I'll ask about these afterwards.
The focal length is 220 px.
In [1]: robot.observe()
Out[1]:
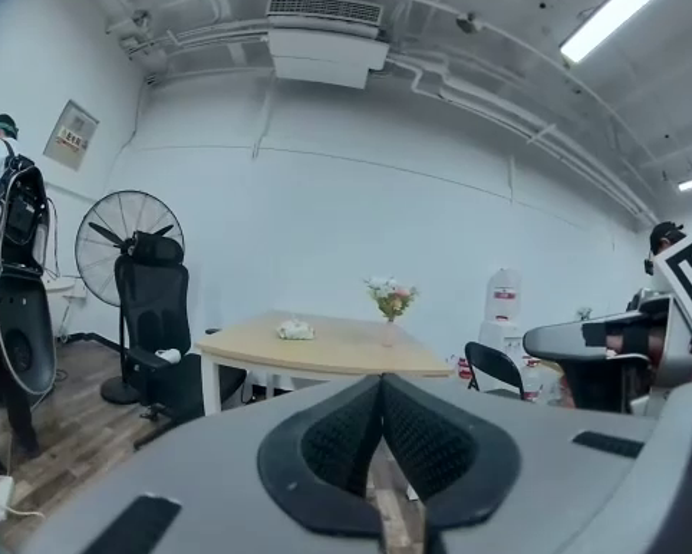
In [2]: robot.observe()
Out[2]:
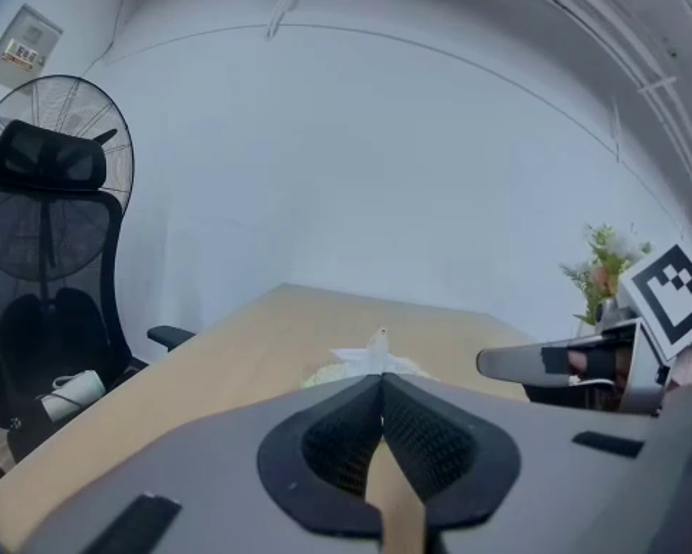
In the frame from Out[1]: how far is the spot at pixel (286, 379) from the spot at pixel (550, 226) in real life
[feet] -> Approx. 10.5 ft
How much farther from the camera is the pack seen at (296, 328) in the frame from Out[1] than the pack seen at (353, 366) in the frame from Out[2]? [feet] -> 2.4 ft
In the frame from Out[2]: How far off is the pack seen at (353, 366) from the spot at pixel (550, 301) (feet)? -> Approx. 4.4 ft
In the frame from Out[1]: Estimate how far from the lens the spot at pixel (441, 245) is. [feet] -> Approx. 5.8 ft
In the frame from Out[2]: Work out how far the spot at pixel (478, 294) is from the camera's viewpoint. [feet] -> Approx. 3.0 ft
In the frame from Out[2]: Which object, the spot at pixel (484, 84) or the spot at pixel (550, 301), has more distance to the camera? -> The spot at pixel (550, 301)
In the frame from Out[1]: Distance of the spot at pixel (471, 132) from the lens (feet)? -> Approx. 6.0 ft
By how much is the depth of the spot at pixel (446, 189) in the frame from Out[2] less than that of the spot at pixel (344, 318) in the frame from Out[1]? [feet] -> 2.7 ft
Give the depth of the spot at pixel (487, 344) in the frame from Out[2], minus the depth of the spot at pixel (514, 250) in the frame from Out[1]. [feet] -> -4.2 ft
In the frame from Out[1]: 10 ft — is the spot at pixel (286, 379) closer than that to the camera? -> Yes
